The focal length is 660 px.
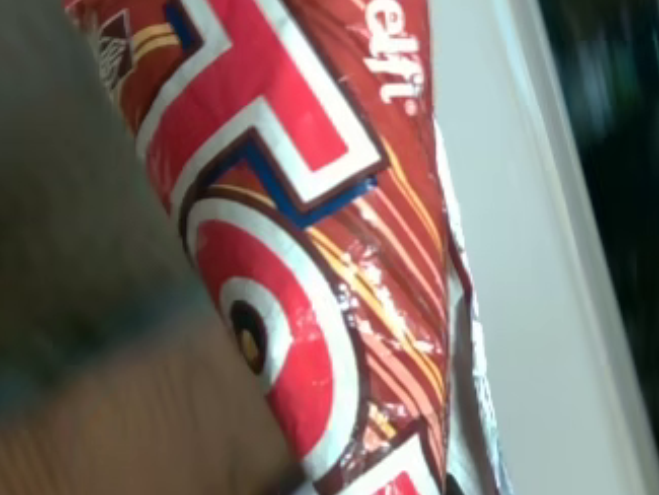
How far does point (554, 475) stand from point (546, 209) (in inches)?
11.06

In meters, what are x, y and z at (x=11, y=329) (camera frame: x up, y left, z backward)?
(-0.061, 0.232, -0.498)

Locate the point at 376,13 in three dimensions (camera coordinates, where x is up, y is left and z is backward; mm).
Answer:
(23, -5, -67)

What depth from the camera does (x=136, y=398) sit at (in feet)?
1.90

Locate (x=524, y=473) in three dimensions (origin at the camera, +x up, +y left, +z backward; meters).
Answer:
(-0.236, -0.203, -0.661)

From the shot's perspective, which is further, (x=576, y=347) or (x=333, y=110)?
(x=576, y=347)

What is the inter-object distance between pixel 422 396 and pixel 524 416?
624 mm

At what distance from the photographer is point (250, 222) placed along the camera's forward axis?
2.62 inches

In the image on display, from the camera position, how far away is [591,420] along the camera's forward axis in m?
0.61

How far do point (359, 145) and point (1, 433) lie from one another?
49.0cm

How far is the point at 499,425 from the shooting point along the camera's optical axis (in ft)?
2.15

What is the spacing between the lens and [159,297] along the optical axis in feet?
2.06

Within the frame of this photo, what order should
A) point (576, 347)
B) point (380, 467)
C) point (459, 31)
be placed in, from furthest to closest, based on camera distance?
point (576, 347)
point (459, 31)
point (380, 467)

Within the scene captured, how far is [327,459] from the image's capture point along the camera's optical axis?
0.212ft

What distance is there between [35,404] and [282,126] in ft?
1.64

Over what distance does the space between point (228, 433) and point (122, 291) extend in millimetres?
181

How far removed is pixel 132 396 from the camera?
57.4 cm

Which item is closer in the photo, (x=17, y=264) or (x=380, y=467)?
(x=380, y=467)

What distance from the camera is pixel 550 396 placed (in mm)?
622

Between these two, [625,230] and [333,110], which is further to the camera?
[625,230]

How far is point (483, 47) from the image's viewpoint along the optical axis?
54.9 cm

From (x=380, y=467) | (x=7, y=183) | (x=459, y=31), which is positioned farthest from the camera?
(x=459, y=31)
